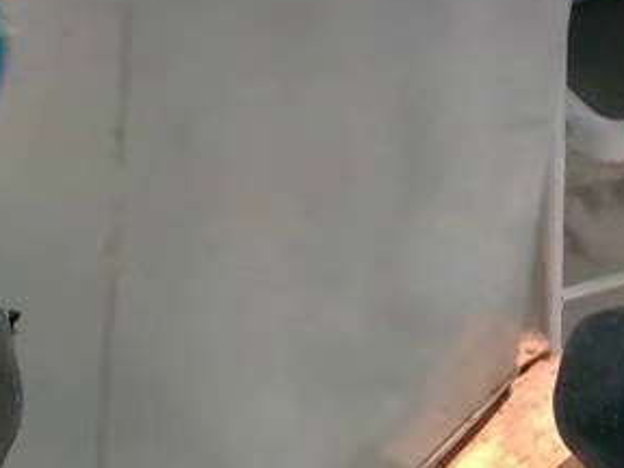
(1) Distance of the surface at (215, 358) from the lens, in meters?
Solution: I'd say 0.440 m.
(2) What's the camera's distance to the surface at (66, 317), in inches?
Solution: 13.9 in.
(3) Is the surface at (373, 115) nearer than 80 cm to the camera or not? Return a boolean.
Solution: true
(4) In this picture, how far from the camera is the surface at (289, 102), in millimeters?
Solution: Around 398 mm.
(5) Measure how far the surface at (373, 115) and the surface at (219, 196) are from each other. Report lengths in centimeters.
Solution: It's about 10.3 cm.
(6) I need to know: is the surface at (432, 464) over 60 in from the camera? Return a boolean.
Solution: false
